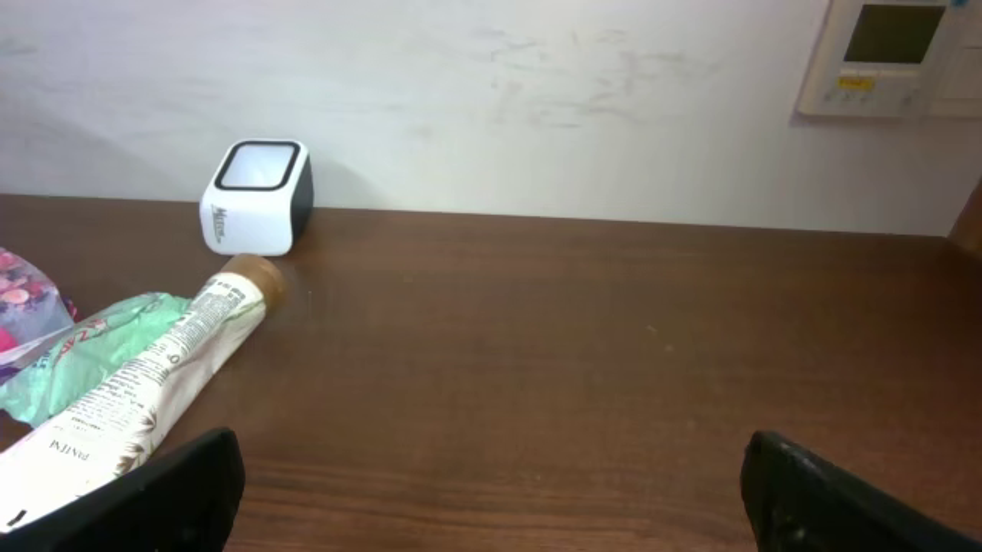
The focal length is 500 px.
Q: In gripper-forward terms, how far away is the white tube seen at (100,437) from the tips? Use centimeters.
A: 13.1 centimeters
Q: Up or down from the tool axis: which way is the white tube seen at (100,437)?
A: down
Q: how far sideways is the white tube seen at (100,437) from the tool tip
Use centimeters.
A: left 20.9 centimeters
